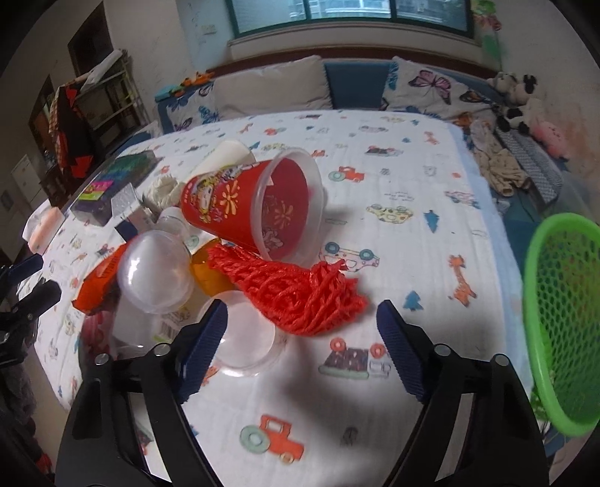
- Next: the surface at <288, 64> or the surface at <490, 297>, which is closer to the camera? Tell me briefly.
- the surface at <490, 297>
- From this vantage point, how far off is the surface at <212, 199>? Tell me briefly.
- It's 16.5 cm away.
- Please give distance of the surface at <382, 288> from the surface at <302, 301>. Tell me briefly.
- approx 7.9 cm
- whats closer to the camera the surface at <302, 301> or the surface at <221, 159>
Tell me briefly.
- The surface at <302, 301>, by the look of it.
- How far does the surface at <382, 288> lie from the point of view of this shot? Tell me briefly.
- The surface at <382, 288> sits about 17.7 cm away.
